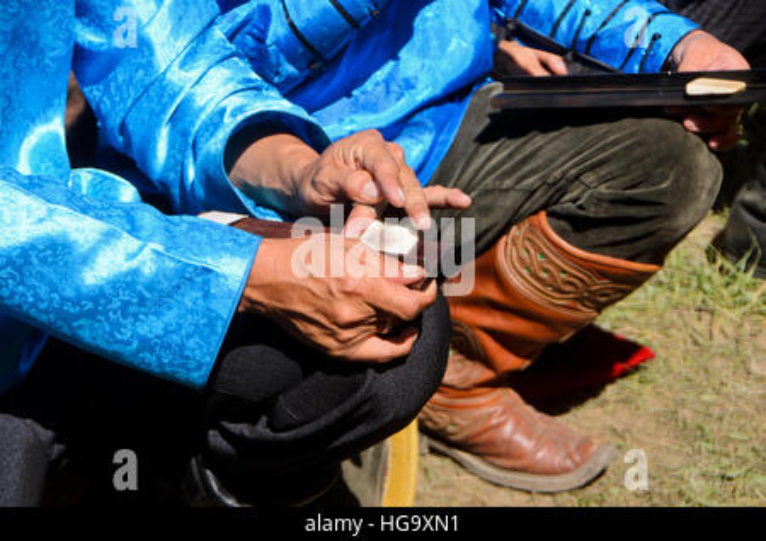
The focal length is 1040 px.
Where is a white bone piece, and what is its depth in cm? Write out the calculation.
Pixel: (714, 87)
Opposite edges: (686, 87), (746, 85)
Size in pixels = √((746 − 686)² + (87 − 85)²) = 60 px
Physical size ≈ 6.1 cm
Distance from the camera = focal length × physical size / size in pixels = 1040 × 6.1 / 60 = 105.7 cm
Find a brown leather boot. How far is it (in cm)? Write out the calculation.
Pixel: (513, 339)
Opposite edges: (492, 478), (543, 213)
Size in pixels = √((543 − 492)² + (478 − 213)²) = 270 px
Physical size ≈ 32.7 cm
Distance from the camera = focal length × physical size / size in pixels = 1040 × 32.7 / 270 = 126.0 cm
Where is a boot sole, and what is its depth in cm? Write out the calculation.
Pixel: (530, 478)
Opposite edges: (429, 448), (600, 473)
Size in pixels = √((600 − 429)² + (473 − 448)²) = 173 px
Physical size ≈ 21.8 cm
Distance from the camera = focal length × physical size / size in pixels = 1040 × 21.8 / 173 = 131.1 cm
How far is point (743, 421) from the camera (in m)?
1.365
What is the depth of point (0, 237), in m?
0.874
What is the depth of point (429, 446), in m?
1.395
